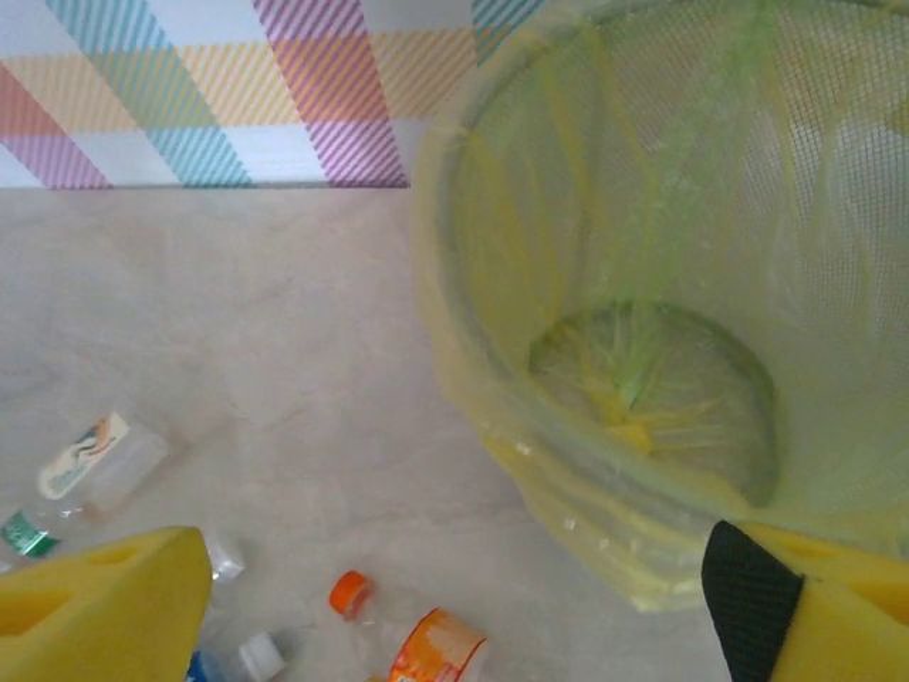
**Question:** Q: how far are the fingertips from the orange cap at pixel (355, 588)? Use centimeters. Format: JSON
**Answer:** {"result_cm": 34}

